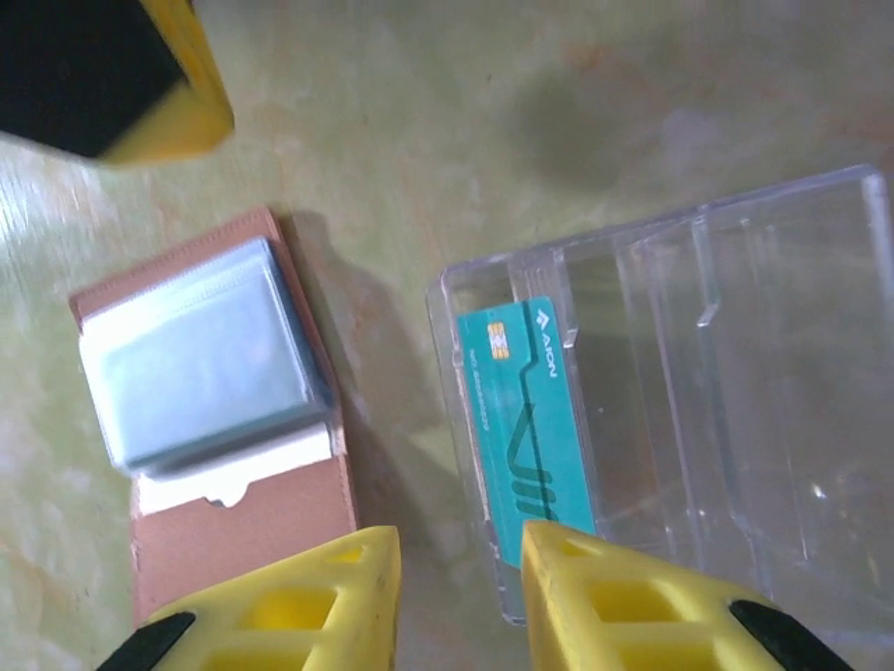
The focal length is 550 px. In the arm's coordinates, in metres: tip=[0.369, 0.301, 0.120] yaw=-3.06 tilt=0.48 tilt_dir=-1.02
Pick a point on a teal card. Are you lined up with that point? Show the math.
Teal card: pixel (524, 406)
Where the gripper would land: (515, 453)
Error right in the picture ≈ 0.003 m
Error up in the picture ≈ 0.015 m
Picture right, in the arm's axes = (cos(yaw), sin(yaw)) = (cos(-3.06), sin(-3.06)) = (-0.997, -0.082)
Picture up, in the arm's axes = (-sin(yaw), cos(yaw)) = (0.082, -0.997)
Move = error right × picture right + error up × picture up = 0.003 × (-0.997, -0.082) + 0.015 × (0.082, -0.997) = (-0.002, -0.015) m
Goal = tip + move = (0.369, 0.301) + (-0.002, -0.015) = (0.367, 0.286) m
Length of the move = √((-0.002)² + (-0.015)²) = 0.015 m
Lined up (within 0.02 m)? 0.015 < 0.02, so yes
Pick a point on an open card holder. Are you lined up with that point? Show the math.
Open card holder: pixel (211, 393)
Where the gripper would land: (515, 453)
Error right in the picture ≈ -0.119 m
Error up in the picture ≈ 0.016 m
Picture right, in the arm's axes = (cos(yaw), sin(yaw)) = (cos(-3.06), sin(-3.06)) = (-0.997, -0.082)
Picture up, in the arm's axes = (-sin(yaw), cos(yaw)) = (0.082, -0.997)
Move = error right × picture right + error up × picture up = -0.119 × (-0.997, -0.082) + 0.016 × (0.082, -0.997) = (0.120, -0.006) m
Goal = tip + move = (0.369, 0.301) + (0.120, -0.006) = (0.489, 0.295) m
Length of the move = √(0.120² + (-0.006)²) = 0.120 m
Lined up (within 0.02 m)? 0.120 ≥ 0.02, so no
